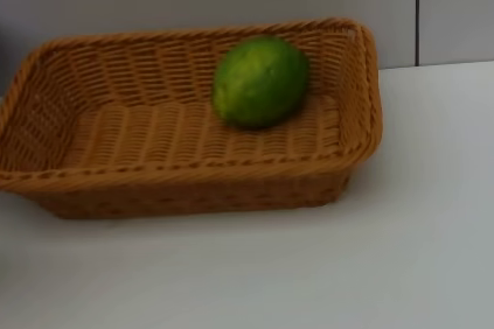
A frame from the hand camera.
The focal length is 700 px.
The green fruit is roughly 79 mm across.
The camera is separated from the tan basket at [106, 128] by 643 mm.
